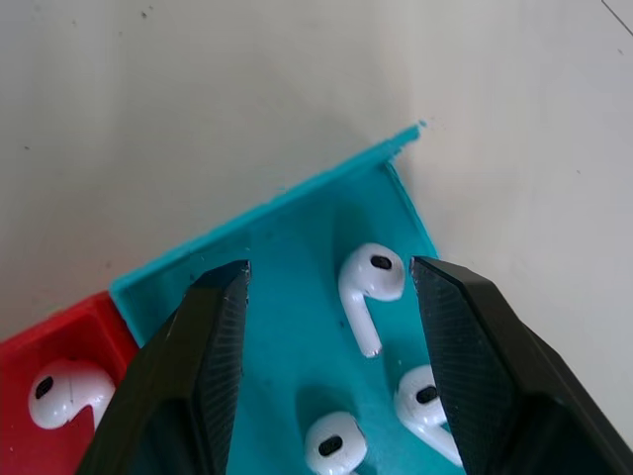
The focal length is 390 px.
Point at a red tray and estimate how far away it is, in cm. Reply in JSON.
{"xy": [102, 324], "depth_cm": 10.3}
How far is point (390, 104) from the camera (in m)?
0.14
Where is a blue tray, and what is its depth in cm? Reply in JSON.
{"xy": [307, 370], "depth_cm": 12.5}
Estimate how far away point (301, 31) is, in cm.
13.3
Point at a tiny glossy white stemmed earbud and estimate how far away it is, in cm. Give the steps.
Location: (334, 439)
Endpoints: (305, 443), (366, 443)
Size in pixels = 366 - 305 = 61 px
Actual size ≈ 1.8 cm
Depth = focal length × actual size / size in pixels = 390 × 1.8 / 61 = 11.5 cm
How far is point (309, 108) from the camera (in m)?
0.13
